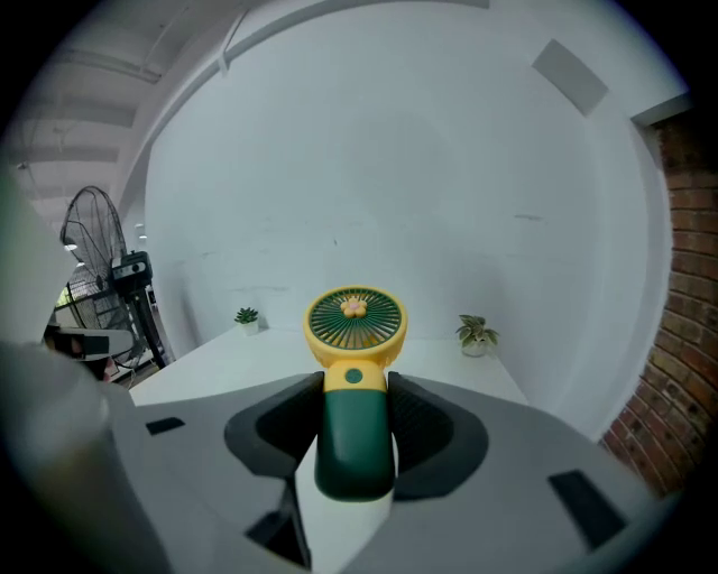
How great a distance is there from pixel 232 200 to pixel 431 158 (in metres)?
0.58

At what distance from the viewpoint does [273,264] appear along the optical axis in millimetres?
453

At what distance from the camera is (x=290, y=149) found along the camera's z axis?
0.36 meters

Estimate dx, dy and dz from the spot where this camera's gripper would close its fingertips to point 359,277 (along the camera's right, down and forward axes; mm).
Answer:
(11, -85, 296)

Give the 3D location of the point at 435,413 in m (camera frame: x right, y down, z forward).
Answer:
(0.034, 0.054, 0.061)

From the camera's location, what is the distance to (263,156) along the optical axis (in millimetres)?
379

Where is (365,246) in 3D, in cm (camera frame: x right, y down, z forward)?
(1.7, -10.3, 38.2)

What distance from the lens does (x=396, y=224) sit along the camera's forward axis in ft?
1.16

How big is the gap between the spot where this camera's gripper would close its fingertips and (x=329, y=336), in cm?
2.6

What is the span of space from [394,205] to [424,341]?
0.33 m

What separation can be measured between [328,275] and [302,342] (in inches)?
7.53

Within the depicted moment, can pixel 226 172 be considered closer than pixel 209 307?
Yes

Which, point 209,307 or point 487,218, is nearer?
point 487,218

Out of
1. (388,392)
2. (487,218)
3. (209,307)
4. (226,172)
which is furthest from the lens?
(209,307)

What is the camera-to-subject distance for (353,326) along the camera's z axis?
4.48 inches

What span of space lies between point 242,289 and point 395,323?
0.57m

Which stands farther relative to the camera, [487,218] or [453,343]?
[453,343]

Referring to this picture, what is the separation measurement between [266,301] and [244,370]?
230 millimetres

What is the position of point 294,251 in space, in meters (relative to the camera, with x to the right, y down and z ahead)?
(-0.168, -0.104, 0.428)

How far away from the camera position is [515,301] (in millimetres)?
320

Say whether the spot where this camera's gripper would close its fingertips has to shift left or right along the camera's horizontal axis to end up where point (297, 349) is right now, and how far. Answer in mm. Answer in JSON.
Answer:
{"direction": "left", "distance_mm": 142}

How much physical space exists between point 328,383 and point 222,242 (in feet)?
2.09

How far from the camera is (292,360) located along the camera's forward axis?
35.6cm

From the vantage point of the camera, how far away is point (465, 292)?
35.0 centimetres

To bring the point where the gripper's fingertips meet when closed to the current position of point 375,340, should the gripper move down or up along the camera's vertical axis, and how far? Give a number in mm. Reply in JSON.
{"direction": "up", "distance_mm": 21}

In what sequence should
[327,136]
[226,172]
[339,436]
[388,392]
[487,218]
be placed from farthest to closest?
[226,172] → [327,136] → [487,218] → [388,392] → [339,436]

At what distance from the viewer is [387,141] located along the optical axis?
0.31 metres
